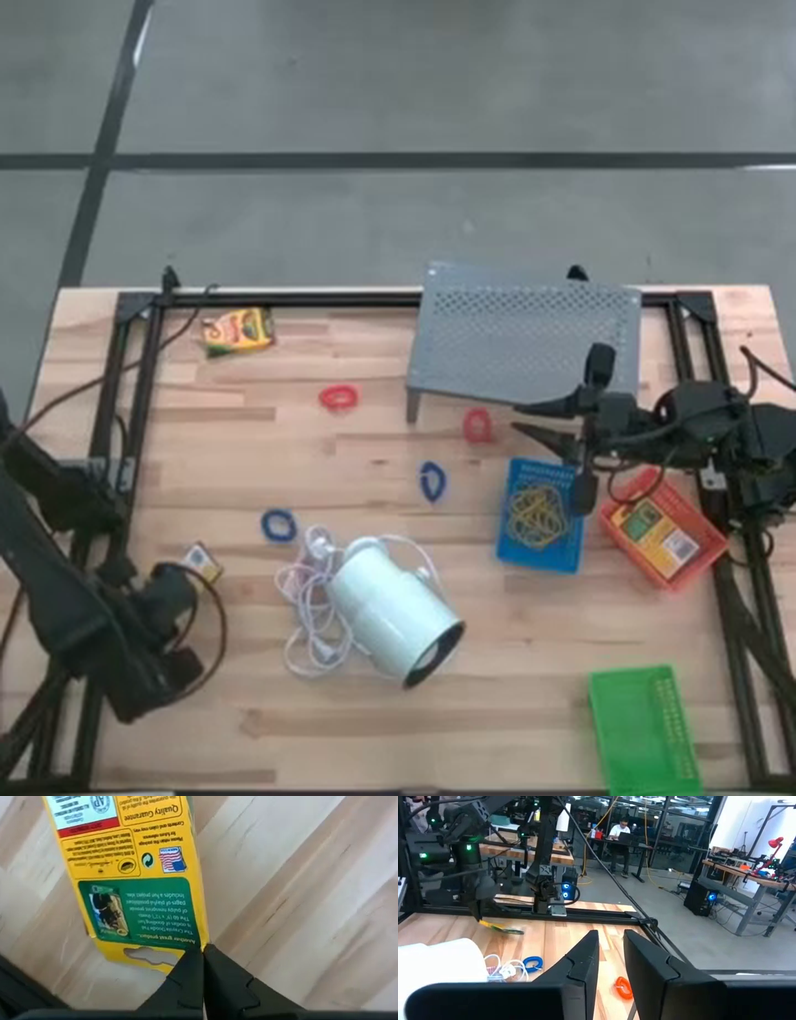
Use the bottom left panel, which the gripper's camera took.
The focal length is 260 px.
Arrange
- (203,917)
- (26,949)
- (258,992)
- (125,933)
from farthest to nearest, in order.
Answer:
(26,949) > (125,933) > (203,917) > (258,992)

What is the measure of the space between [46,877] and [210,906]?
0.091 m

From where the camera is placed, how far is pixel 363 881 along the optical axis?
144mm

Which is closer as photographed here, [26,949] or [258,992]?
[258,992]

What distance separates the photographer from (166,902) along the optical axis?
4.17 inches

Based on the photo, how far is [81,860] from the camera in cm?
11.4

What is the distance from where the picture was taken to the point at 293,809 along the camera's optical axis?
0.134 m

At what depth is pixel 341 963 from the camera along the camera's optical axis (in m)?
0.154

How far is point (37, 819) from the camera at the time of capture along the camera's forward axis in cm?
13.0

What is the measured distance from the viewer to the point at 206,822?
0.440 feet

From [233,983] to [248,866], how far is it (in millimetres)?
82

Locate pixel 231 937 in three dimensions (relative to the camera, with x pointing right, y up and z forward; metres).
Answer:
(0.018, -0.016, 0.148)

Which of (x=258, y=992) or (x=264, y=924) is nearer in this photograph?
(x=258, y=992)

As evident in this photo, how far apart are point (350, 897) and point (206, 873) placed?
3.08 inches

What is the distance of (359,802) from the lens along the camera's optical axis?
0.135 m

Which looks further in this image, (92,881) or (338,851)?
(338,851)

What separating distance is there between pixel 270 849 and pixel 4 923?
0.154 meters

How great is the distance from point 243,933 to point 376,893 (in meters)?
0.073

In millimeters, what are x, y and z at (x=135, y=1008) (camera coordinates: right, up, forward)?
(-39, -61, 155)

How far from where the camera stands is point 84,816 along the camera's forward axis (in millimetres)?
104

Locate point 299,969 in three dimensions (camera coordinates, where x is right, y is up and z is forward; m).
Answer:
(0.057, -0.035, 0.154)

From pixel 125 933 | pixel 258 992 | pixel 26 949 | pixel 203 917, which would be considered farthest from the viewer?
pixel 26 949

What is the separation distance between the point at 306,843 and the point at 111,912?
0.104 m
